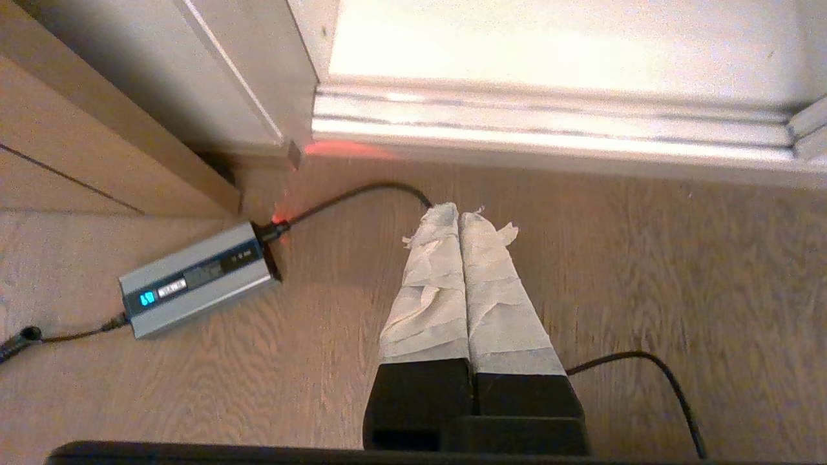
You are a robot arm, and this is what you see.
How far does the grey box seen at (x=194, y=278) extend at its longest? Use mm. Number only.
227
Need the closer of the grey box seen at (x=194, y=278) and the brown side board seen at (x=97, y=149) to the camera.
brown side board
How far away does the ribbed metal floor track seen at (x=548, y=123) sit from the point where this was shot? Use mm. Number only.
667
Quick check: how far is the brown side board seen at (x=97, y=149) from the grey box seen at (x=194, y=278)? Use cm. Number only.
23.7
